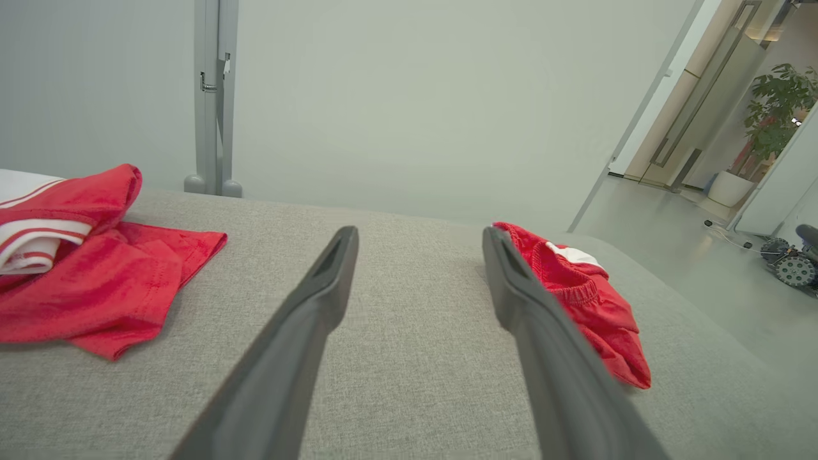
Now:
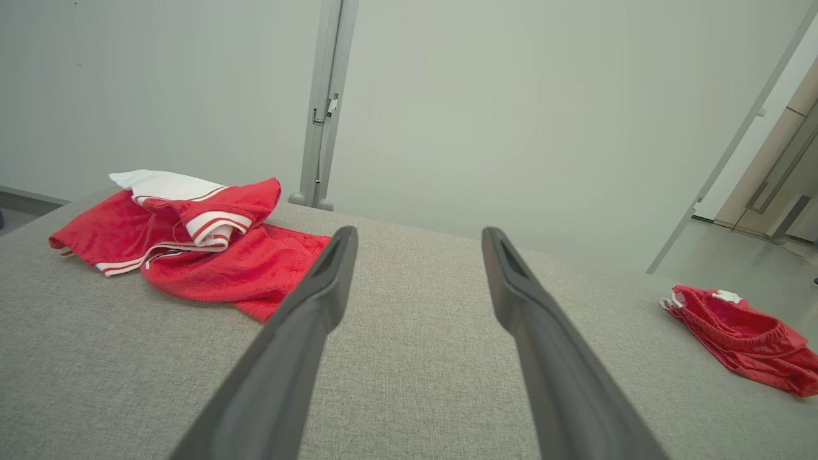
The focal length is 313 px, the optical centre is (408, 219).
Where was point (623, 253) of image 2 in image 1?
[547, 214]
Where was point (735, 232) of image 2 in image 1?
[641, 185]
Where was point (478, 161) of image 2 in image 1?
[403, 129]
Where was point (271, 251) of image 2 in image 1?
[120, 263]
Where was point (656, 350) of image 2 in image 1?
hidden
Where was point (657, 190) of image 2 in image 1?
[576, 151]
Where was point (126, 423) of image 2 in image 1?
out of view
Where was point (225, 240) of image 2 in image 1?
[44, 258]
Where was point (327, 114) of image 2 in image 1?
[220, 78]
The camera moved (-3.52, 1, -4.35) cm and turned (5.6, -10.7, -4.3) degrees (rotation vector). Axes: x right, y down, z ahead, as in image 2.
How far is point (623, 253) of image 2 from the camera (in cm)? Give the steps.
Same point in image 1: (547, 214)
Lens distortion: small
With the camera's turn undone = (547, 214) rotated by (-5.6, 10.7, 4.3) degrees = (624, 260)
Shift in y = 260 − 253 = 7 px, too small to triangulate
Depth by eye ≈ 84.0 cm
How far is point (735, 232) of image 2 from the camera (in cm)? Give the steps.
Same point in image 1: (641, 185)
Lens distortion: too large to triangulate
Depth by eye ≈ 293.2 cm
